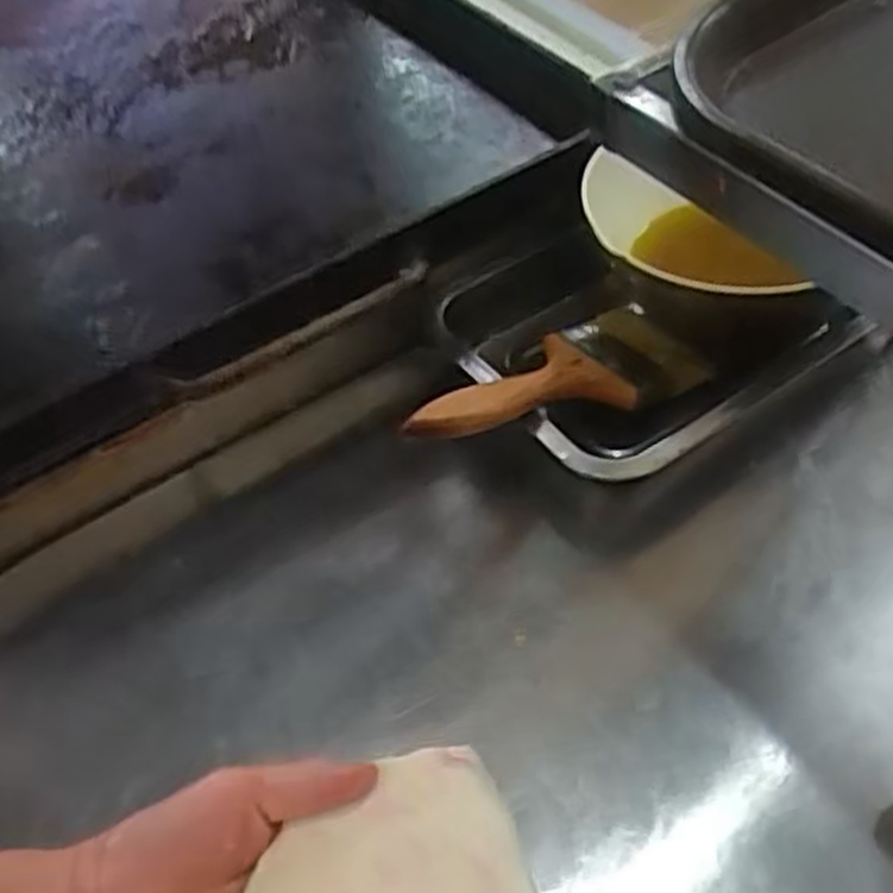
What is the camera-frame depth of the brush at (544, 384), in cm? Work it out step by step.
Edges: (409, 433), (675, 339)
Real span across the line of sight ≈ 15.0 cm
Span in the image = √((675 - 409)² + (433 - 339)²) = 282 px
Focal length ≈ 930 px
Distance = focal length × real span / span in the image = 930 × 15.0 / 282 = 49.5 cm
